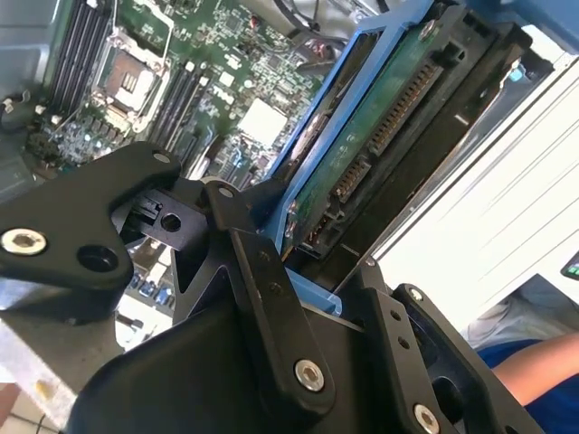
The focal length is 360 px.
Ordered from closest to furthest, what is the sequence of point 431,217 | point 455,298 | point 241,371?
point 241,371 → point 431,217 → point 455,298

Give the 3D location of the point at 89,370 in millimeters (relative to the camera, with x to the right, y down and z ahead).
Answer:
(-34, 27, 61)

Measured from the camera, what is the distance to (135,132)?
0.458 m

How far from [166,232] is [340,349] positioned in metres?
0.059

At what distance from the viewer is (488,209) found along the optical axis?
496 mm

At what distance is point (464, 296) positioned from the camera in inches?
22.80

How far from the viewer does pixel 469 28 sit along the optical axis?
99 mm

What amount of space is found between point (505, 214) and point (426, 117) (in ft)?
1.552

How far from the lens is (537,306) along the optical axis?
38.77 inches

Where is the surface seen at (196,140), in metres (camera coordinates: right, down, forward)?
(-0.116, -0.095, 0.457)

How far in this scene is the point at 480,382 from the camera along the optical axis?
92 mm

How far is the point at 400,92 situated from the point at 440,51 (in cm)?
1.5

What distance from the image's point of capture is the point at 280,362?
0.064 metres

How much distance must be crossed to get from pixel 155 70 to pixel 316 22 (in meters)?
0.194

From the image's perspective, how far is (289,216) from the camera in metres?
0.138

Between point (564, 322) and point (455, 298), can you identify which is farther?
point (564, 322)

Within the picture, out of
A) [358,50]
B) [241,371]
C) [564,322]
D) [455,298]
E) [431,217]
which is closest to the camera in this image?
[241,371]

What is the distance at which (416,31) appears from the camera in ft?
0.375

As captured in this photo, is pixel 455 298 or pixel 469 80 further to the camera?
pixel 455 298

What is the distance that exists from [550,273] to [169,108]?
2.420 ft

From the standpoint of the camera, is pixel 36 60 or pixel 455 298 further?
pixel 455 298

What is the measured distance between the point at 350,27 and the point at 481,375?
388 millimetres

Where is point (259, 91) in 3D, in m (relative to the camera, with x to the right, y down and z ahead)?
(-0.034, -0.146, 0.424)
